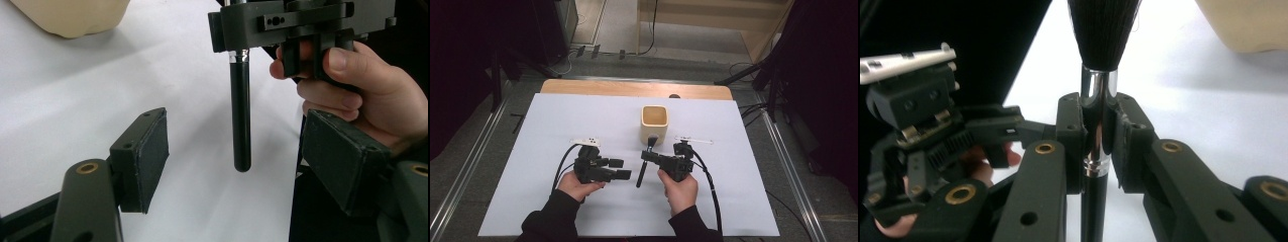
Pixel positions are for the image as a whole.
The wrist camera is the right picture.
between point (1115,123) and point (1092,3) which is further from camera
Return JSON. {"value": "point (1115,123)"}
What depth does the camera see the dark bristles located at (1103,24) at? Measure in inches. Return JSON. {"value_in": 3.0}
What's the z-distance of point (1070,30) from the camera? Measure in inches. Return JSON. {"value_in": 15.9}
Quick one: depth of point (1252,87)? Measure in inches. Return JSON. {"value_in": 6.3}
